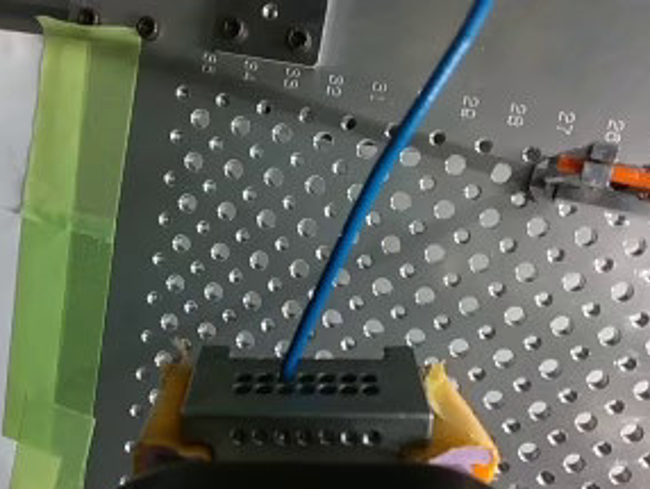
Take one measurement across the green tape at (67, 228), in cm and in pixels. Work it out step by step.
Real size ≈ 5.0 cm
Opposite edges: (16, 280), (107, 289)
Apparent size = √((107 − 16)² + (289 − 280)²) = 91 px
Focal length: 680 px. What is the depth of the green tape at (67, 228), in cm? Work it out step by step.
Distance = focal length × real size / apparent size = 680 × 5.0 / 91 = 37.4 cm
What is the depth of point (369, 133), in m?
0.31
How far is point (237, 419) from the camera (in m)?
0.11
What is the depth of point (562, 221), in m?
0.30
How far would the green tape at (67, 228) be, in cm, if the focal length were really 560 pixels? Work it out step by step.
Distance = focal length × real size / apparent size = 560 × 5.0 / 91 = 30.8 cm
